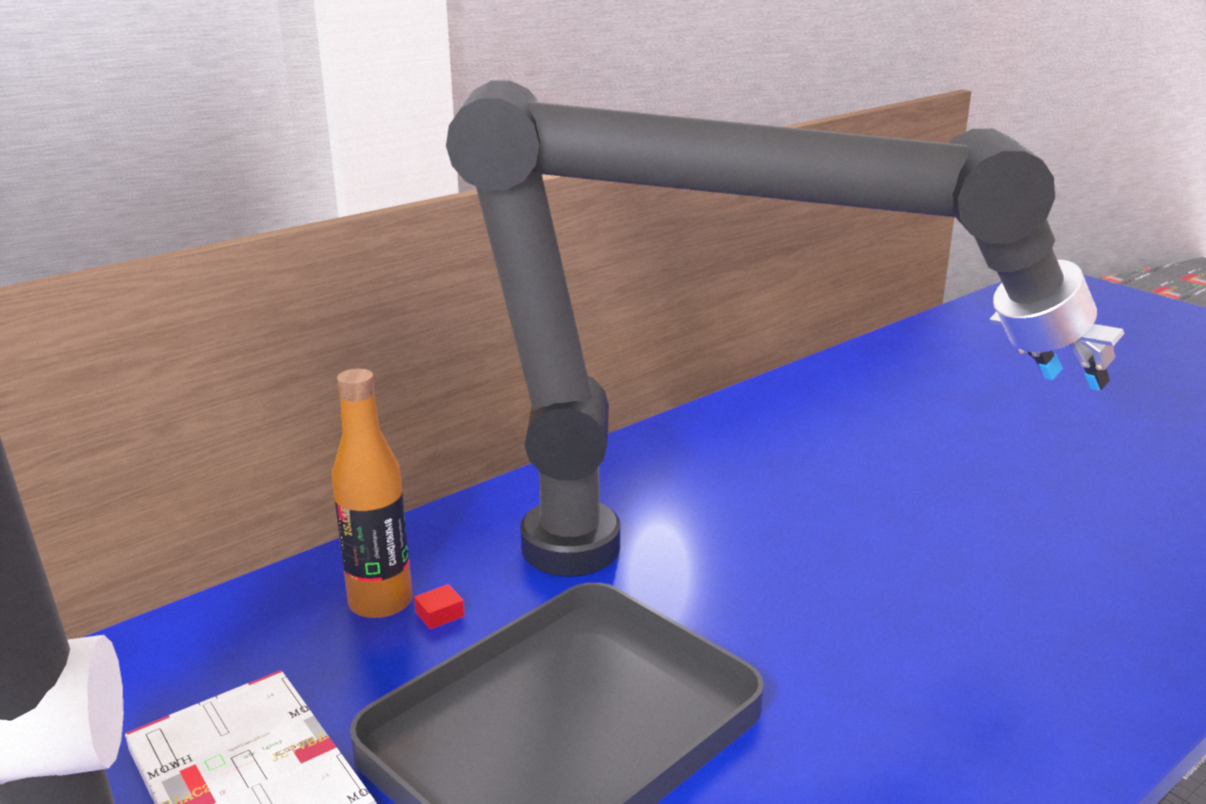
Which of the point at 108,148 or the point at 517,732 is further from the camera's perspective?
the point at 108,148

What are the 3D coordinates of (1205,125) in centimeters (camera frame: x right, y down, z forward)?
(237.6, -109.0, 435.5)

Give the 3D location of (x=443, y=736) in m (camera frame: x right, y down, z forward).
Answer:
(-0.126, 0.265, 0.872)

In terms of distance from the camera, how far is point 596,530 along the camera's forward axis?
108.3 cm

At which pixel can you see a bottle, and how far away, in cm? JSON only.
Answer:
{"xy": [369, 506], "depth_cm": 96.5}

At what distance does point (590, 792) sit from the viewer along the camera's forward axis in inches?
32.24

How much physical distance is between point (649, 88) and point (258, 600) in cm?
254.5

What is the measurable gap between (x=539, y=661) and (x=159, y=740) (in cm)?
30.7

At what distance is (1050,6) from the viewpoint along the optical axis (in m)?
3.792

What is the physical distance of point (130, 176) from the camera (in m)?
2.774

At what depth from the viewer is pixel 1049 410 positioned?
139.4 centimetres

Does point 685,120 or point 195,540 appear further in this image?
point 195,540

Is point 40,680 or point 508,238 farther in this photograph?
point 508,238

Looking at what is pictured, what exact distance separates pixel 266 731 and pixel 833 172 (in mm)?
629

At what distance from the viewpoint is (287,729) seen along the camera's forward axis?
86.1 cm

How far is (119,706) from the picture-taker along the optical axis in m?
0.705

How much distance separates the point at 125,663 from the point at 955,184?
0.808 m

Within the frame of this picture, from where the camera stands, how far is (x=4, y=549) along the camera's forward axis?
58.5cm

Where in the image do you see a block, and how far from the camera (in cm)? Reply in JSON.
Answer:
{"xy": [439, 606], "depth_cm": 100.1}
